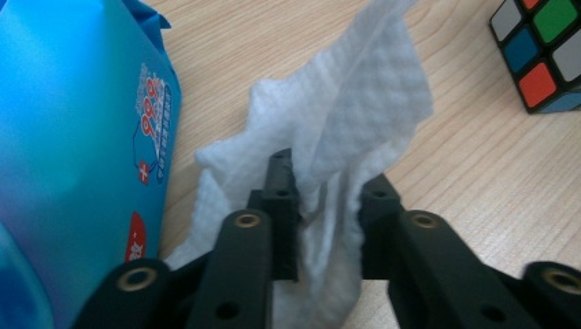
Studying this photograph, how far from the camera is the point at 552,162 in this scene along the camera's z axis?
123mm

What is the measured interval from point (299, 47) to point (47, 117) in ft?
0.361

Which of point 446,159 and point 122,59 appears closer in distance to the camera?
point 122,59

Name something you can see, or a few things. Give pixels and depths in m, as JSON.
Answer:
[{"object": "crumpled white wet wipe", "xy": [350, 129], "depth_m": 0.077}]

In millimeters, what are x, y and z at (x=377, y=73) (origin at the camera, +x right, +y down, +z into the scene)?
(21, -21, 69)

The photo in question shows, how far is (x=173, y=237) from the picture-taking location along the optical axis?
0.104 metres

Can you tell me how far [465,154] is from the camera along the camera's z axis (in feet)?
0.406

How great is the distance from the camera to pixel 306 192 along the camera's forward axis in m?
0.085

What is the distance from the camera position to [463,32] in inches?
5.83

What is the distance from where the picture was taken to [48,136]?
0.199ft

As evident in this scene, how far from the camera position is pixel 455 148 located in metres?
0.125

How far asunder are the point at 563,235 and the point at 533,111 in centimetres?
5.3

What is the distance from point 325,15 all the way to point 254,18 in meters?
0.036

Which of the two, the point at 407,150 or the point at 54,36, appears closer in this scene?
the point at 54,36

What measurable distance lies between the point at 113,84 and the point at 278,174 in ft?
0.166

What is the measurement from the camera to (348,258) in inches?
3.09

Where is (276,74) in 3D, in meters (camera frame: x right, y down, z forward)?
(-0.006, -0.042, 0.138)

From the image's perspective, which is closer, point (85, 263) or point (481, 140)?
point (85, 263)
